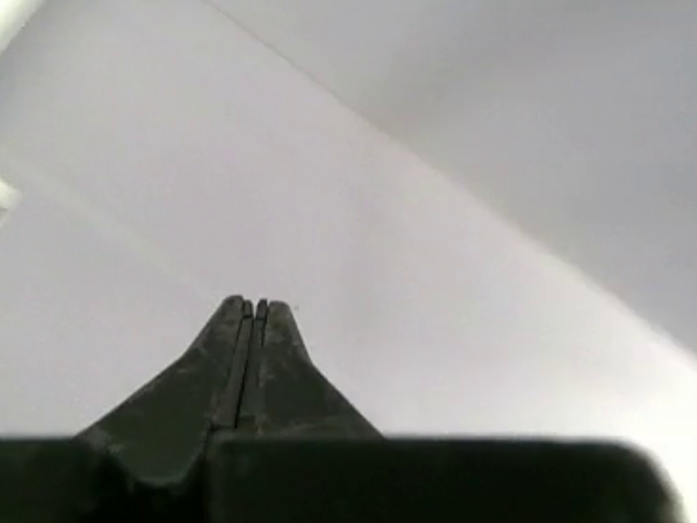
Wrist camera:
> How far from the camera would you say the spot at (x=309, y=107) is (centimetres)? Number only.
78.0
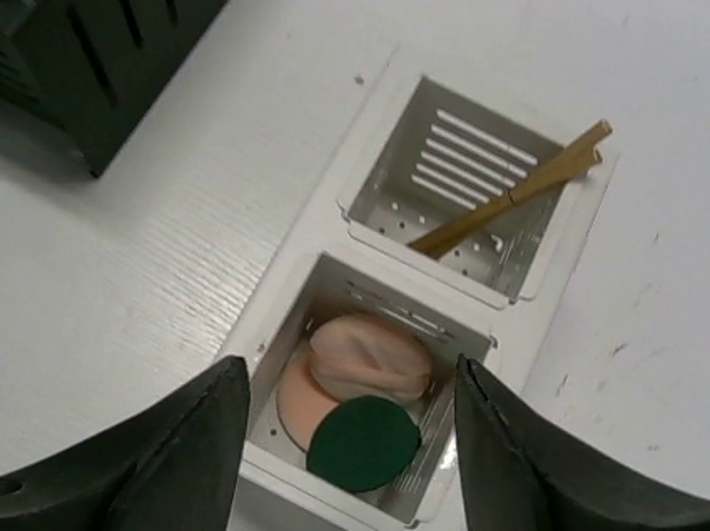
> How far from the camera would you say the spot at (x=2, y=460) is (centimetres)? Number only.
33.6
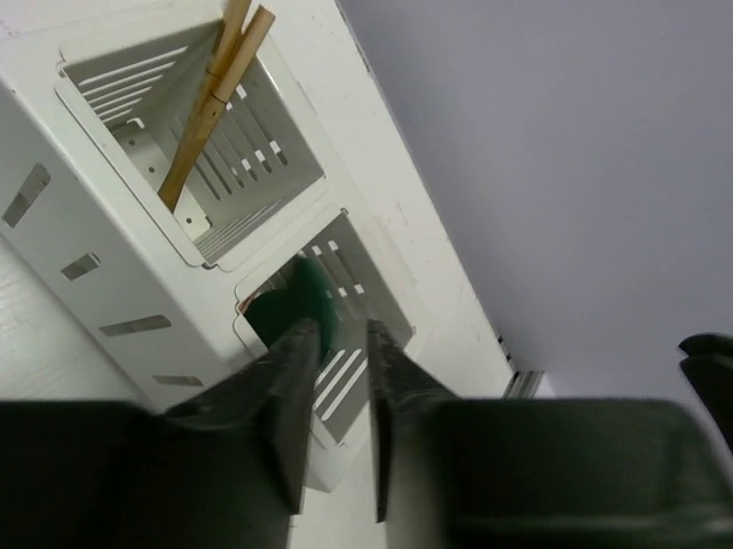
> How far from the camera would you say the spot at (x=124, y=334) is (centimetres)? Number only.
19.3
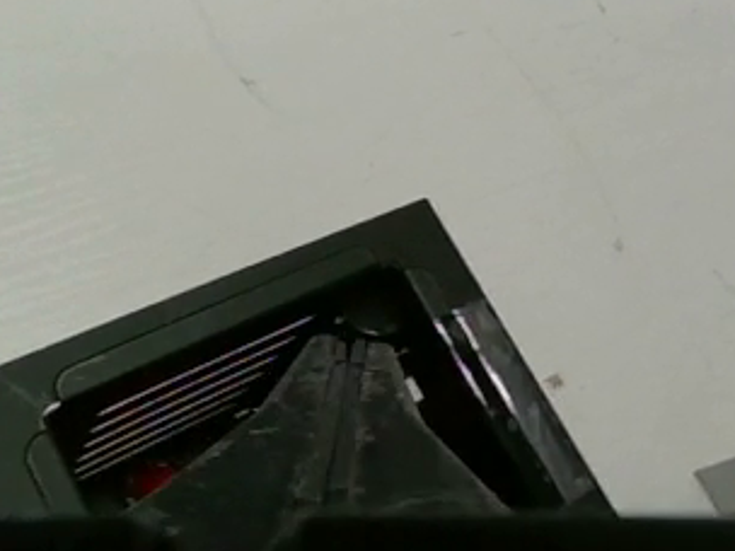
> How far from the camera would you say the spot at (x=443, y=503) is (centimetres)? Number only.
8.4
